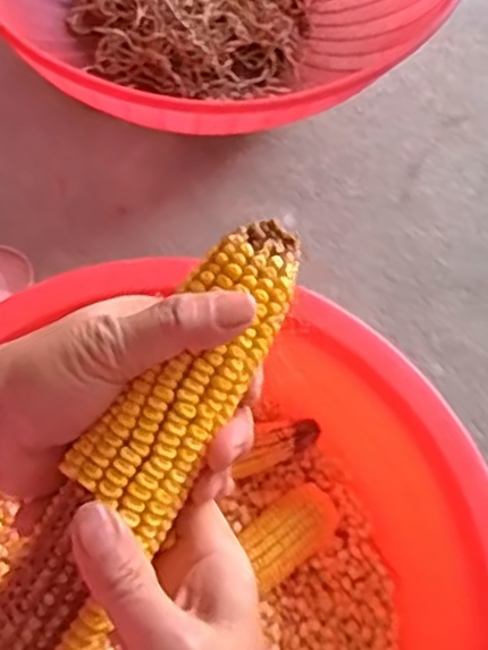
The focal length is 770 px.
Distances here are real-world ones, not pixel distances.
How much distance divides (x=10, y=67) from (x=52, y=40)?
7.2cm

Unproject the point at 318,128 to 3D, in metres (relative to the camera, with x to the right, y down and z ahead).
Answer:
(0.091, -0.243, 0.930)

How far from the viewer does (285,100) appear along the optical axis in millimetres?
706

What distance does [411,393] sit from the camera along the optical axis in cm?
67.8

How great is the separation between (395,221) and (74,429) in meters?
0.667

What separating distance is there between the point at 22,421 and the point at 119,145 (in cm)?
66.5

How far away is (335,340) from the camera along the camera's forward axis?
69.9 cm

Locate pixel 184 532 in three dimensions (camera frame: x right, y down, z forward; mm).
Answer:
(-24, 78, 309)

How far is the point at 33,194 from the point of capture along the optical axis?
0.883 metres

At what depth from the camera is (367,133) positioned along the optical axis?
3.077ft

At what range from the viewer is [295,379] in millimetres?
743

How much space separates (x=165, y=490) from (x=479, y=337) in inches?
24.45

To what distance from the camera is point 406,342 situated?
33.02 inches

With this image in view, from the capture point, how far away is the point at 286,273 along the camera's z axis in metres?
0.302

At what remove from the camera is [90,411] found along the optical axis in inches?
11.43

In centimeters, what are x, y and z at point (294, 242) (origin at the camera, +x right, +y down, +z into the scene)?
(2.0, -3.4, 30.8)

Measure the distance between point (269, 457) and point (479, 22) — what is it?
2.201 feet

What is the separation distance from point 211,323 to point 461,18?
89.5 cm
